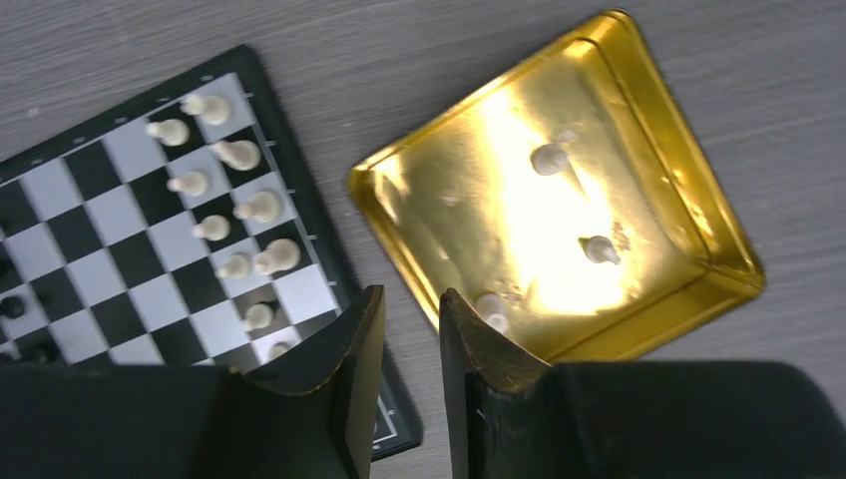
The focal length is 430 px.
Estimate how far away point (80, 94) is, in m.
0.28
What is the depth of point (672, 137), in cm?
24.4
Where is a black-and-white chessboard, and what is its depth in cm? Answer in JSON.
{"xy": [110, 268], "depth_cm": 28.3}
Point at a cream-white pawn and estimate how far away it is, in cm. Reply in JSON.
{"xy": [277, 258], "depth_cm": 27.0}
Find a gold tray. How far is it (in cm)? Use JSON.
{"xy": [483, 225], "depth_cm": 27.8}
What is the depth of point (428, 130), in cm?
26.8
